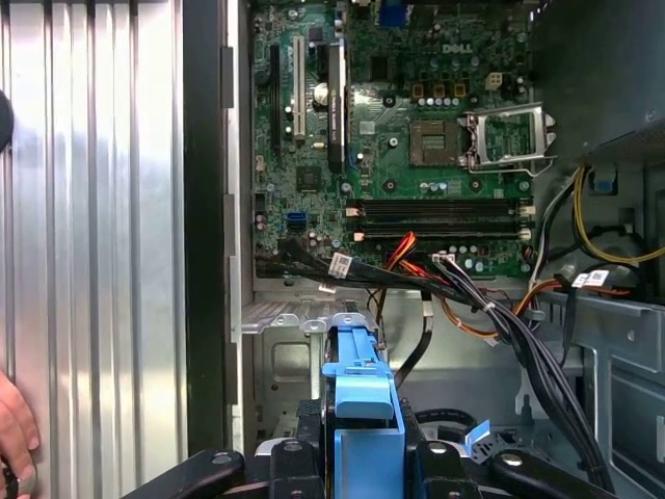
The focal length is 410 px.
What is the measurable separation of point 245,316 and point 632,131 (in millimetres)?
269

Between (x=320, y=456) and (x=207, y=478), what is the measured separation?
31 mm

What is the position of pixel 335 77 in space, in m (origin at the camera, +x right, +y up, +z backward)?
(0.003, 0.126, -0.293)

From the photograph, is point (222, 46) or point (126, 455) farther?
point (126, 455)

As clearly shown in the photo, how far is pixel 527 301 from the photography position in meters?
0.34

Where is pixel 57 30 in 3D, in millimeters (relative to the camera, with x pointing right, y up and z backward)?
(-253, 207, -378)

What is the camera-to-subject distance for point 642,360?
233 millimetres

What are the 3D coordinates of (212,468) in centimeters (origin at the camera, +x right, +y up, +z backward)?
(-2.9, -5.2, -9.9)

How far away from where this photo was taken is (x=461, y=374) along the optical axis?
1.240 feet

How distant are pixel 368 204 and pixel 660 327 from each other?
0.704 feet

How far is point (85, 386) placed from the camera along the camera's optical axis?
0.38 m

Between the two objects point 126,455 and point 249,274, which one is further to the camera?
point 126,455

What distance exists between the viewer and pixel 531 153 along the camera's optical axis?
34.5 cm

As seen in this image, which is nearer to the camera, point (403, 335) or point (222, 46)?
point (222, 46)

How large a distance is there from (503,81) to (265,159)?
0.722 ft

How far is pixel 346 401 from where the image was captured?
121 millimetres

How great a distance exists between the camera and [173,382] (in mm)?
379

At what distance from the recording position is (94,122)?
0.38 metres

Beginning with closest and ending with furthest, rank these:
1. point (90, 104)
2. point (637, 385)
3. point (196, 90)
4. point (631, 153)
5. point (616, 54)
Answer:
point (196, 90), point (637, 385), point (616, 54), point (631, 153), point (90, 104)

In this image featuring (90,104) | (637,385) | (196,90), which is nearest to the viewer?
(196,90)

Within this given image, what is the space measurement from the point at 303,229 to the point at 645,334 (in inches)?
9.79

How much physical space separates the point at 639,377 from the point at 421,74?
0.28m

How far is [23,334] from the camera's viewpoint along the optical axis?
1.245 ft
